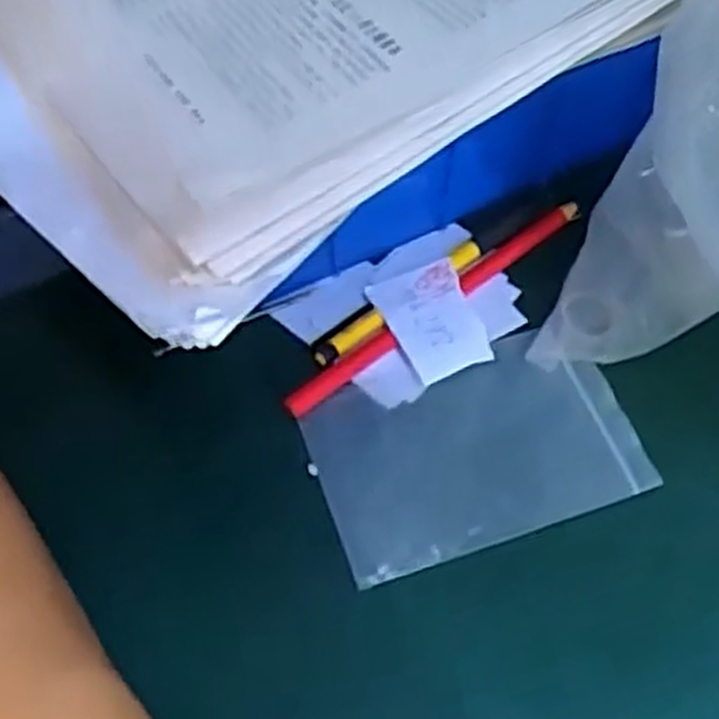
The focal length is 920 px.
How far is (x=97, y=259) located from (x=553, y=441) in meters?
0.19

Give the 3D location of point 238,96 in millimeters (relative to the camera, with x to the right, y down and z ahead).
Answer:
(-43, -95, 327)

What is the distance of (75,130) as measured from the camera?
33.1 cm

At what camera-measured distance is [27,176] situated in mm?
315

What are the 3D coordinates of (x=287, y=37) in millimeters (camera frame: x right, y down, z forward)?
(-27, -120, 336)

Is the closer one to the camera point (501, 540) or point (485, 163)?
point (501, 540)

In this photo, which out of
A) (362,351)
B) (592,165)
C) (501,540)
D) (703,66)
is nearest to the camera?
(703,66)

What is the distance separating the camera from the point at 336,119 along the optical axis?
0.31 metres

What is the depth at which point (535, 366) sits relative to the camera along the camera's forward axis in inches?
15.14

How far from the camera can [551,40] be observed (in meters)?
0.31

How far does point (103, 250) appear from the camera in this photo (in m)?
0.30

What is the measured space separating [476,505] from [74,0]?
0.26m

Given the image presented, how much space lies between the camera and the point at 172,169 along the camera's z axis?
305 millimetres

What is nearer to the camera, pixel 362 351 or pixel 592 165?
pixel 362 351

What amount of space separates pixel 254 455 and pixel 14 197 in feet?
0.44

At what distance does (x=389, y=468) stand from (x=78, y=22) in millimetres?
217

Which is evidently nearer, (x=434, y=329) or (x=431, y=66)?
(x=431, y=66)

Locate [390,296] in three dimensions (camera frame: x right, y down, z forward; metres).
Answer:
(0.014, -0.027, 0.396)

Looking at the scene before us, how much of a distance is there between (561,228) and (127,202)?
209mm

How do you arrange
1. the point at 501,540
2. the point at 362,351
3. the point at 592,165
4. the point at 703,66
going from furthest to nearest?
the point at 592,165 → the point at 362,351 → the point at 501,540 → the point at 703,66

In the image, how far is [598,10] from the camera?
31.2 cm

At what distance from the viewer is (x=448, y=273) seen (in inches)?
15.71

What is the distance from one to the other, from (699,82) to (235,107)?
0.16 meters
